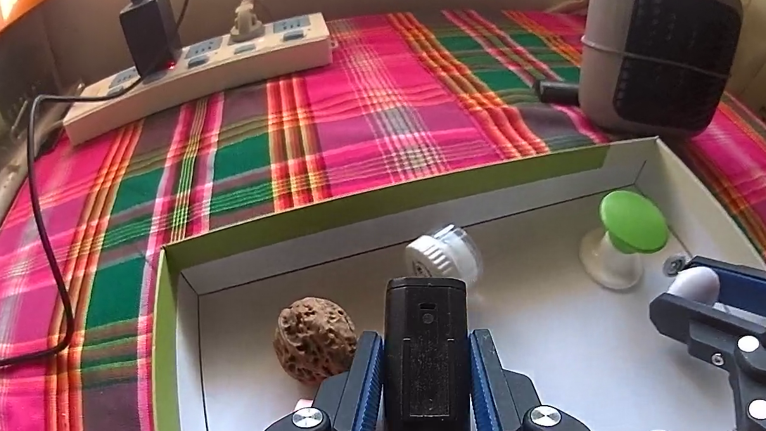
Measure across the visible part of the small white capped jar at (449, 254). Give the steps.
Actual size ≈ 2.7 cm
Edge pixels: (407, 245), (481, 261)
Apparent size = √((481 − 407)² + (261 − 245)²) = 76 px
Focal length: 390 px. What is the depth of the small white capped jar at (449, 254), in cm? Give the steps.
Depth = focal length × actual size / apparent size = 390 × 2.7 / 76 = 13.9 cm
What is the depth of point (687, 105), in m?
0.210
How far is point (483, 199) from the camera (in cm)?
16.7
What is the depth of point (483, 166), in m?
0.153
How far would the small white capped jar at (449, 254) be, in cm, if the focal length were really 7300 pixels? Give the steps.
Depth = focal length × actual size / apparent size = 7300 × 2.7 / 76 = 259.3 cm
